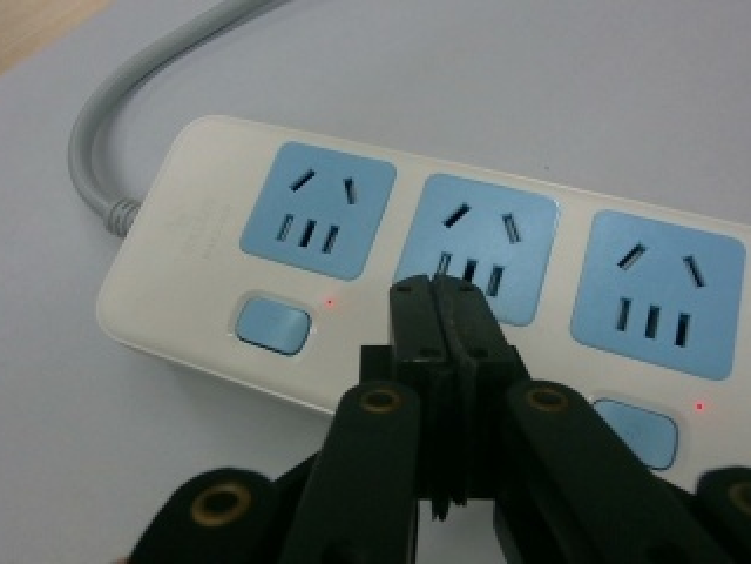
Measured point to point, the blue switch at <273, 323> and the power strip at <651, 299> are 88mm apart.
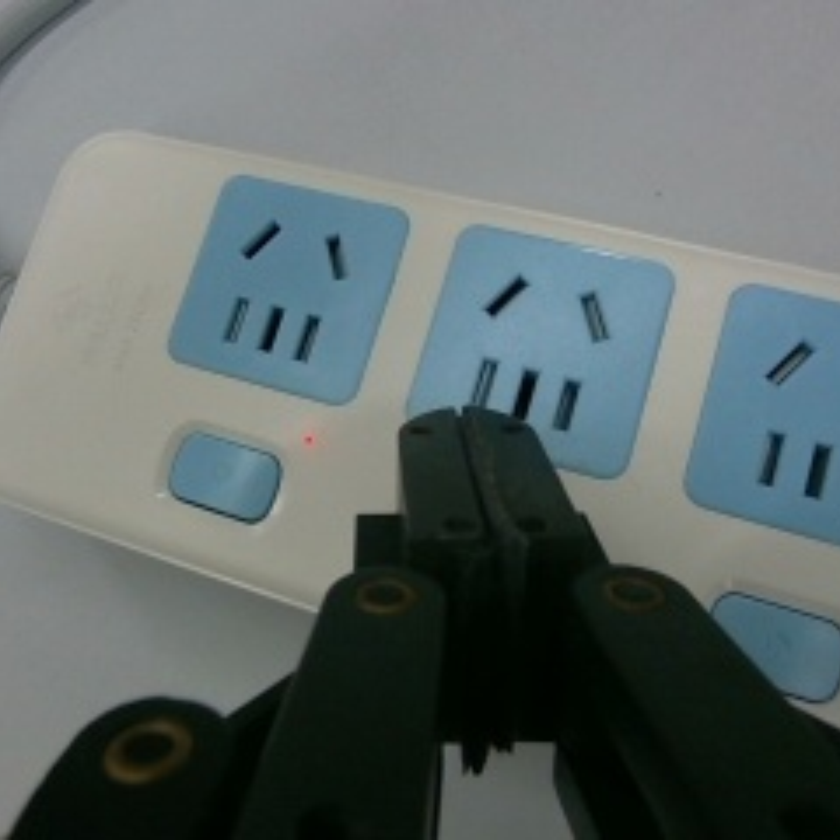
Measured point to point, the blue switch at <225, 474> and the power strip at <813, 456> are 87mm apart.
